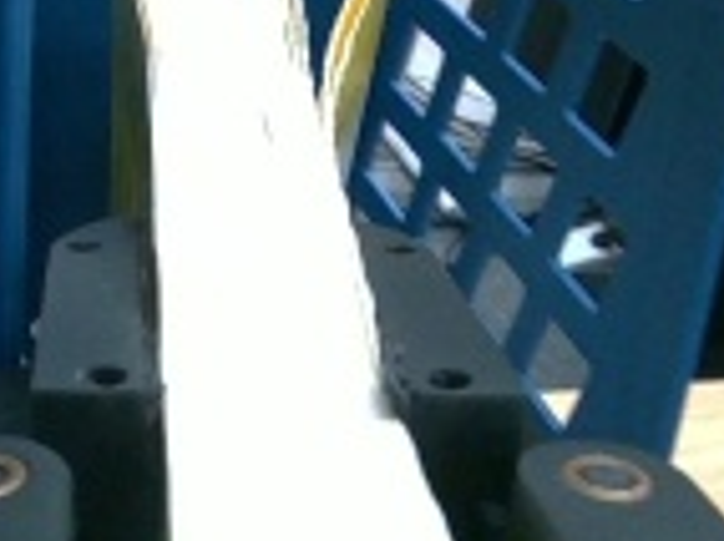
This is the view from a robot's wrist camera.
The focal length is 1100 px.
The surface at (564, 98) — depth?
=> 15.9cm
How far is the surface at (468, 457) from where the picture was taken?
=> 8.6cm
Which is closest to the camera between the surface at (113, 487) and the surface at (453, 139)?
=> the surface at (113, 487)
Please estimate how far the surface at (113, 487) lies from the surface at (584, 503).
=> 3.4cm
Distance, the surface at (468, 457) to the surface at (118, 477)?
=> 2.7cm
